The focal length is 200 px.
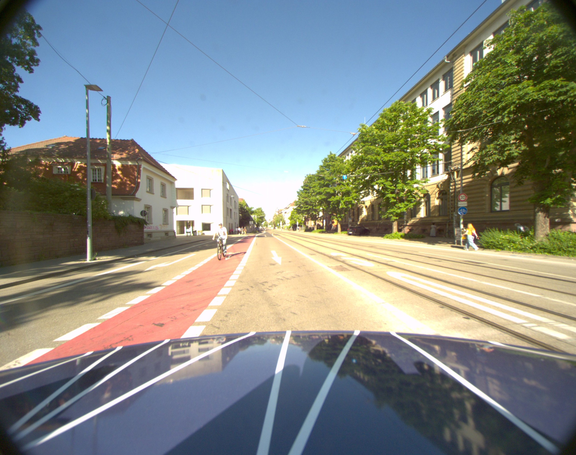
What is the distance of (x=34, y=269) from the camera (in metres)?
8.64

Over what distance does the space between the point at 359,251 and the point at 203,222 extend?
120ft

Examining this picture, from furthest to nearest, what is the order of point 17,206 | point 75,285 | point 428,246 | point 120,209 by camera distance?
point 120,209 > point 428,246 > point 17,206 > point 75,285

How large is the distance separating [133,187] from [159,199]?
488cm

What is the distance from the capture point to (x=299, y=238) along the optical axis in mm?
26116

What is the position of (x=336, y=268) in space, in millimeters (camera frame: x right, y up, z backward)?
(1861, -1503, -7952)

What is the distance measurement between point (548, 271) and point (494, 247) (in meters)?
5.81

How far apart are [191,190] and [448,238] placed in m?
45.0

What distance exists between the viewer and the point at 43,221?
32.9 feet

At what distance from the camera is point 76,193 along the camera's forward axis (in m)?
12.0

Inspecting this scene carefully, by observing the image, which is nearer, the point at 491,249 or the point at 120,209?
the point at 491,249

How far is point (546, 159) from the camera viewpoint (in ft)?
33.3

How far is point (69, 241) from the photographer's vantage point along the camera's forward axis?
11349 mm

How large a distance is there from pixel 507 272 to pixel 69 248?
20.2 metres

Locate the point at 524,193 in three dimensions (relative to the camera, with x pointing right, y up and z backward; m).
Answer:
(17.93, 2.73, -15.41)

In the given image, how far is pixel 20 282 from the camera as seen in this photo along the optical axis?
682 centimetres

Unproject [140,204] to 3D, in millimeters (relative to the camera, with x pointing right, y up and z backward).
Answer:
(-14408, 2481, -19606)

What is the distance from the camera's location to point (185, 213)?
41034mm

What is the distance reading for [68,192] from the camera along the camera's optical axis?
1177cm

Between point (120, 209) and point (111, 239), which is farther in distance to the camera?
point (120, 209)

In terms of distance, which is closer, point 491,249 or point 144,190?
point 491,249

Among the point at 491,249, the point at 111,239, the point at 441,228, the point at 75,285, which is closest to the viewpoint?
the point at 75,285

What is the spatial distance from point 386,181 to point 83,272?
23604mm
